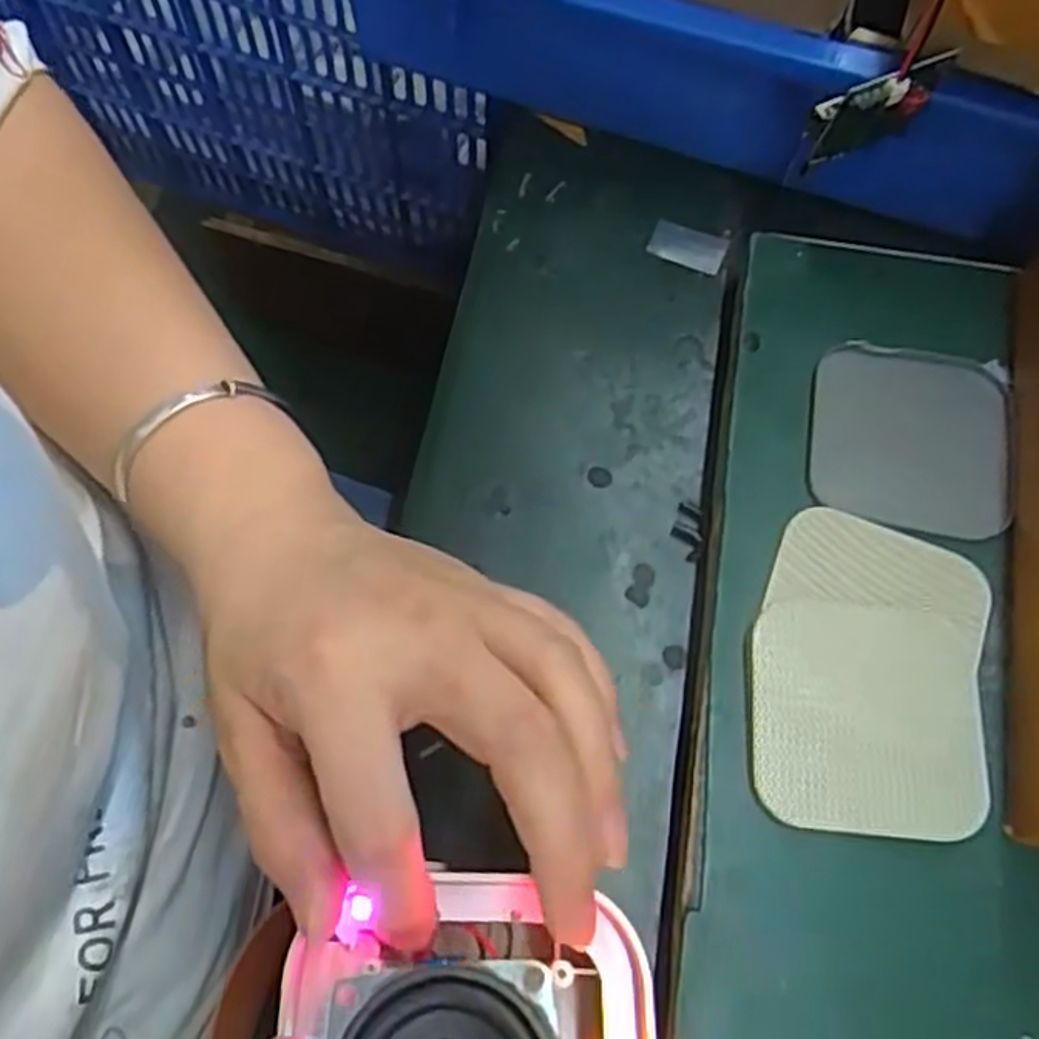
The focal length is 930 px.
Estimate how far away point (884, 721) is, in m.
0.272
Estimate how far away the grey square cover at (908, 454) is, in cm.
31.4
